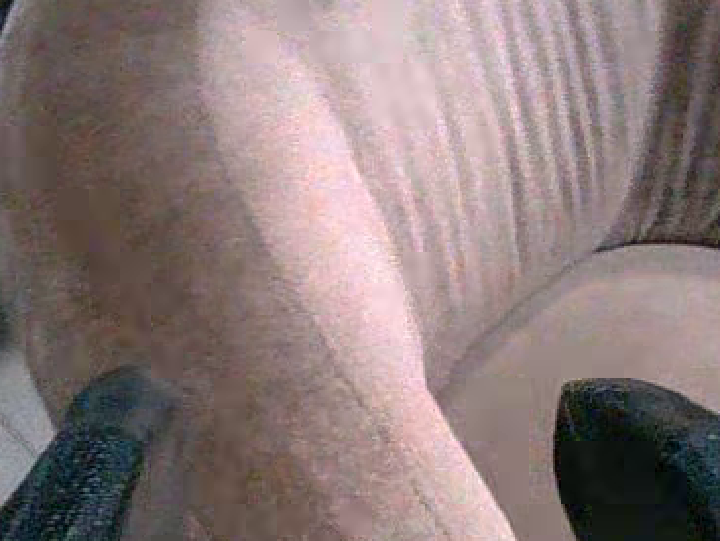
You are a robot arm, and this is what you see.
Input: How far back from the lens is the spot at <329, 266>? Round it.
Output: 30 centimeters.
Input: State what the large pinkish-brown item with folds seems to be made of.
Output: Soft fabric, possibly plush or velvety.
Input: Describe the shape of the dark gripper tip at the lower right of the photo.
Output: It is a thick, tapering finger shape with a blunt, rounded end.
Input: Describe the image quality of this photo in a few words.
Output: Grainy and soft, with low detail.
Input: What's the as-the-crow-flies distance from the spot at <392, 347> to the spot at <329, 266>? Round it.
Output: 4 centimeters.
Input: From the camera, how far is the spot at <392, 347>? Round it.
Output: 30 centimeters.
